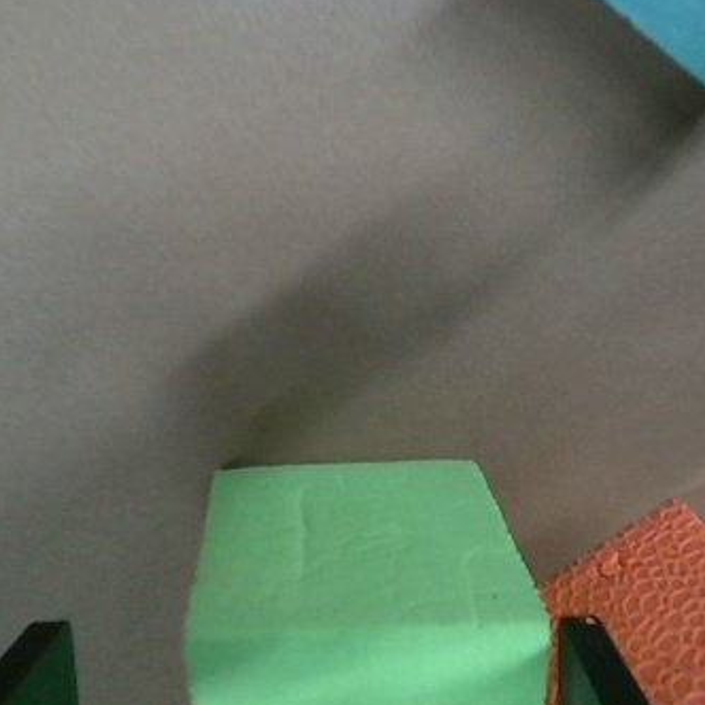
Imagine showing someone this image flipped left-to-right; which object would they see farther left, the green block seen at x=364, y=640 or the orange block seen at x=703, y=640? the orange block
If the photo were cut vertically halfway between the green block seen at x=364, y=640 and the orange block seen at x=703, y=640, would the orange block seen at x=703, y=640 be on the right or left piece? right
